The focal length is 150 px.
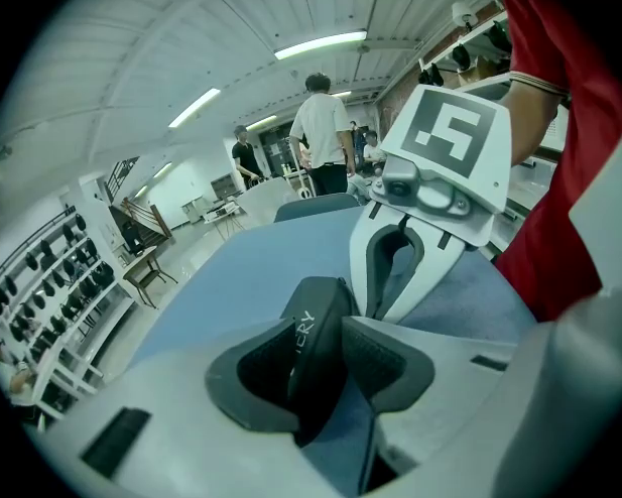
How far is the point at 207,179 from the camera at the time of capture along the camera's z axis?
4264 millimetres

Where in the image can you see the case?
(318, 336)

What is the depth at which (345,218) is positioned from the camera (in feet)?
1.257

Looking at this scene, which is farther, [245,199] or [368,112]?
[368,112]

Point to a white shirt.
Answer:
[321,130]

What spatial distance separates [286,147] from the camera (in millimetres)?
5054

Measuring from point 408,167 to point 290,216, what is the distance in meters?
0.488

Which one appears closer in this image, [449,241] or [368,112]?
[449,241]

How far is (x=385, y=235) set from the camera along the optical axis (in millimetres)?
120

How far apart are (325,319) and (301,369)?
38 millimetres

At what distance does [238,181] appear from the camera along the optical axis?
447.4 centimetres

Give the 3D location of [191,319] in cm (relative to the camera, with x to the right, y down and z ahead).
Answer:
(-22.4, 13.2, 23.1)

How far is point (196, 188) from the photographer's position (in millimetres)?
4341

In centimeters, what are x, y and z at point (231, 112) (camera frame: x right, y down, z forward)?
(-222.5, -370.5, 302.6)

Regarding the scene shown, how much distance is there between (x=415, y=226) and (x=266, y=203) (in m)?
0.771

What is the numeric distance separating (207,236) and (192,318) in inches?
165.28

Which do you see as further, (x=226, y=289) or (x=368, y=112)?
(x=368, y=112)

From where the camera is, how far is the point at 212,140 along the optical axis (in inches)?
142.39

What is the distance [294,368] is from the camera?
0.089 metres
